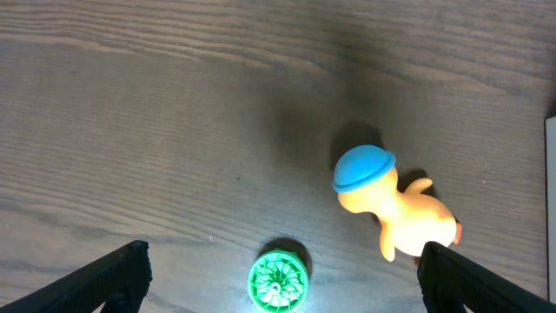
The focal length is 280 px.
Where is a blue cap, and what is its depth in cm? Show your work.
Pixel: (366, 162)
Edges: (335, 176), (392, 153)
Size in the image = √((392 − 335)² + (176 − 153)²) = 61 px
True size ≈ 4.7 cm
Distance from the camera = focal length × true size ÷ size in the image = 280 × 4.7 ÷ 61 = 21.6 cm
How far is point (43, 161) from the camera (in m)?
0.305
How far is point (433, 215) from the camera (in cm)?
21.2
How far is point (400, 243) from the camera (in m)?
0.217
